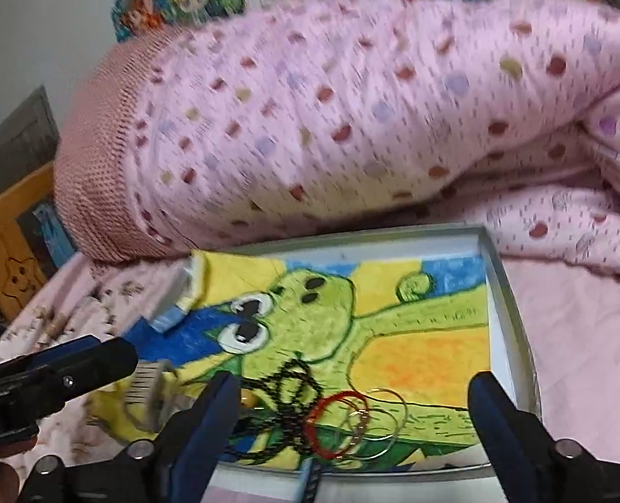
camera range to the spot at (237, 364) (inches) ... 12.4
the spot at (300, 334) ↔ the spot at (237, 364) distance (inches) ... 2.5
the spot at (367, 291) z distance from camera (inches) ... 13.7
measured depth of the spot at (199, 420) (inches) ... 3.2
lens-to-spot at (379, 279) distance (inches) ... 14.0
